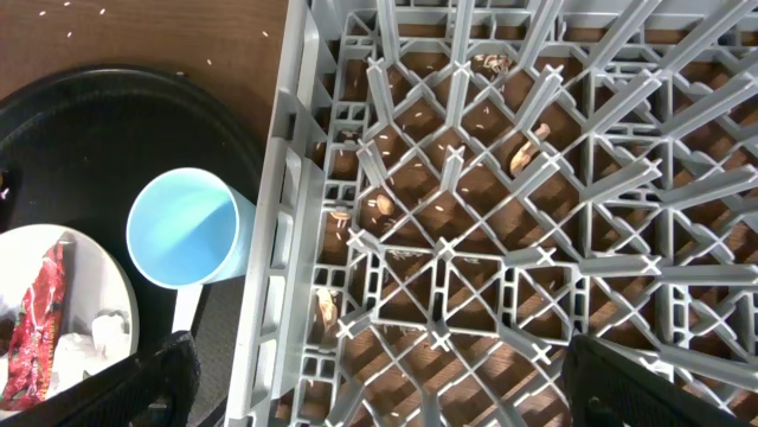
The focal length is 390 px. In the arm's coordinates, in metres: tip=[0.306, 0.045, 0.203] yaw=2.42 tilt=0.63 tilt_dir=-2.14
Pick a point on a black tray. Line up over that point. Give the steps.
Black tray: at (107, 125)
Spot straight below the gripper: (405, 309)
Error right in the picture ~ -0.279 m
Error up in the picture ~ 0.163 m
Picture right, in the arm's axes = (cos(yaw), sin(yaw)) = (cos(2.42), sin(2.42)) = (-0.751, 0.661)
Picture up, in the arm's axes = (-sin(yaw), cos(yaw)) = (-0.661, -0.751)
Move = error right * picture right + error up * picture up = -0.279 * (-0.751, 0.661) + 0.163 * (-0.661, -0.751) = (0.102, -0.307) m
New position = tip + move = (0.306, 0.045) + (0.102, -0.307) = (0.408, -0.262) m
Distance to move = sqrt(0.102**2 + (-0.307)**2) = 0.324 m
Lined up already (within 0.02 m)? 0.324 >= 0.02, so no
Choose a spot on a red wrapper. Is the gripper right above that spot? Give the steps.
Red wrapper: at (40, 316)
Spot straight below the gripper: (405, 309)
Error right in the picture ~ -0.301 m
Error up in the picture ~ -0.011 m
Picture right, in the arm's axes = (cos(yaw), sin(yaw)) = (cos(2.42), sin(2.42)) = (-0.751, 0.661)
Picture up, in the arm's axes = (-sin(yaw), cos(yaw)) = (-0.661, -0.751)
Move = error right * picture right + error up * picture up = -0.301 * (-0.751, 0.661) + (-0.011) * (-0.661, -0.751) = (0.233, -0.191) m
New position = tip + move = (0.306, 0.045) + (0.233, -0.191) = (0.539, -0.146) m
Distance to move = sqrt(0.233**2 + (-0.191)**2) = 0.301 m
Lined up (within 0.02 m)? 0.301 >= 0.02, so no
